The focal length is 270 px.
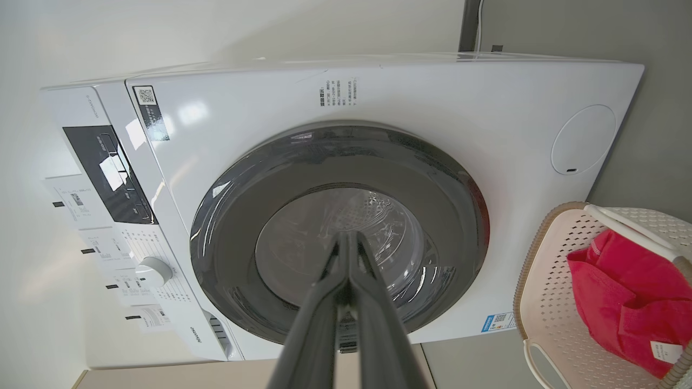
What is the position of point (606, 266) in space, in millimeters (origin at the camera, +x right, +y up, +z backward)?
(417, -82, -408)

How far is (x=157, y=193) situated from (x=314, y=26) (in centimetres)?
68.8

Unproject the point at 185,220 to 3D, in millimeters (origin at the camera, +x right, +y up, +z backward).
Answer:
(-267, -8, -436)

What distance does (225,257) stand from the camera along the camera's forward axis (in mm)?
427

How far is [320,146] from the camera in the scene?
338 mm

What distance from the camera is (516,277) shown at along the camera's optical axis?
0.575 meters

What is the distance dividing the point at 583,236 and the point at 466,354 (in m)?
0.860

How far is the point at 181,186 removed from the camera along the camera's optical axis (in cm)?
40.3

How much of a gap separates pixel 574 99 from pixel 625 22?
0.182m

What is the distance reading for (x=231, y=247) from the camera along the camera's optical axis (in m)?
0.420

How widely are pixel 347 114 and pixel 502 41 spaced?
661 millimetres

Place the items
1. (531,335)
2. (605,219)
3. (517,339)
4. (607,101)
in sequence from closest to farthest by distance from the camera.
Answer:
(605,219) < (607,101) < (531,335) < (517,339)

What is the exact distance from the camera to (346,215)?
48.1cm

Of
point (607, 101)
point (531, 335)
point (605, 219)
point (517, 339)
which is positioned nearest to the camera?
point (605, 219)

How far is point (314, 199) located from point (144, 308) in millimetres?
475

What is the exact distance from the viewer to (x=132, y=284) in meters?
0.547

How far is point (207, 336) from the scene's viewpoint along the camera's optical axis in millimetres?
610

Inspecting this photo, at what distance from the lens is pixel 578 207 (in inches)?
14.35

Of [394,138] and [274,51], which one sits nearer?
[394,138]

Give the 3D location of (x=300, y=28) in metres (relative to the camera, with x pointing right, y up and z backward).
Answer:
(-0.138, 0.567, -0.789)

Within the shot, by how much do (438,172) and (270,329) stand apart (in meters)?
0.437

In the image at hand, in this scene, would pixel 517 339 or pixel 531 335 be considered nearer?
pixel 531 335

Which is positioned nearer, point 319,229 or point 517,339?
point 319,229
